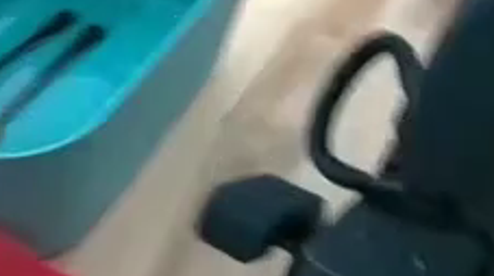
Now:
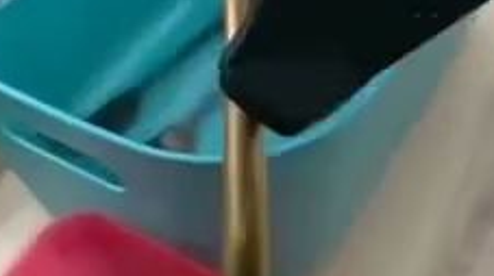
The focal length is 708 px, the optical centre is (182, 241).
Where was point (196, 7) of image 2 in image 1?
[9, 31]
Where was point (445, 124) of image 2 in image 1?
[191, 140]
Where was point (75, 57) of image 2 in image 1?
out of view
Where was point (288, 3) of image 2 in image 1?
moved
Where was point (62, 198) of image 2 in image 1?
out of view
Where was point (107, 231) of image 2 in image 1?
out of view
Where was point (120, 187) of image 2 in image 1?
out of view
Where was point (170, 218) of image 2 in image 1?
out of view
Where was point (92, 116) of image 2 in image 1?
out of view
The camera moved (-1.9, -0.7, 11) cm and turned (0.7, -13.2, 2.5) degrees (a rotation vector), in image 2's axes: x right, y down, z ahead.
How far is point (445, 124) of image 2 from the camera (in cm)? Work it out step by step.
Same point in image 1: (191, 140)
Lens distortion: small
With the camera's turn undone = (191, 140) rotated by (-0.7, 13.2, -2.5) degrees = (353, 142)
Disparity in x = 353 − 445 = -92 px
Pixels from centre = 353 − 182 = 171 px
Depth = (focal length × move right − pixels from centre × move ahead) / disparity = (708 × (-1.9) − 171 × 11) / (-92) = (-1345.2 − 1881) / (-92) = -3226.2 / (-92) = 35.1 cm
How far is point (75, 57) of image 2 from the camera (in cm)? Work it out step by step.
Same point in image 1: out of view, so can't triangulate
Depth by eye ≈ 35.7 cm
